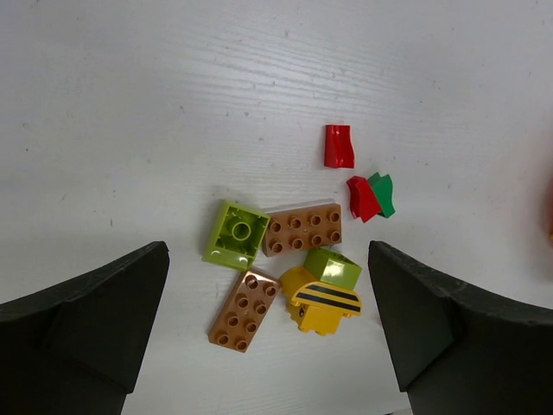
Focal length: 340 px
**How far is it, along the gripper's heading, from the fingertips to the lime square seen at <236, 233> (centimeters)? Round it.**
It's 5cm.

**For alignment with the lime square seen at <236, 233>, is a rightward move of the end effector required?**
no

